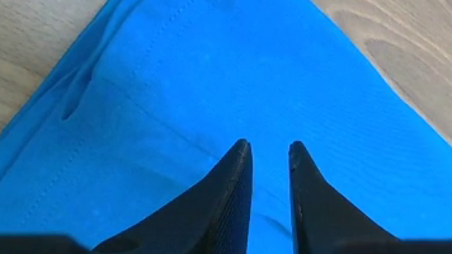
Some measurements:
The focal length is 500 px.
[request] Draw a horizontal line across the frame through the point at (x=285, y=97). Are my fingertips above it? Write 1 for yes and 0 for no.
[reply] 0.
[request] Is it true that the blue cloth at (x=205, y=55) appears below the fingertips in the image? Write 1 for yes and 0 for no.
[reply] 0.
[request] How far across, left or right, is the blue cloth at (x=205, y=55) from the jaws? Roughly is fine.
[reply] From here, 1 inch to the left.
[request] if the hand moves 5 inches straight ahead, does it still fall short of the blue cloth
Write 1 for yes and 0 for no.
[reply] 0
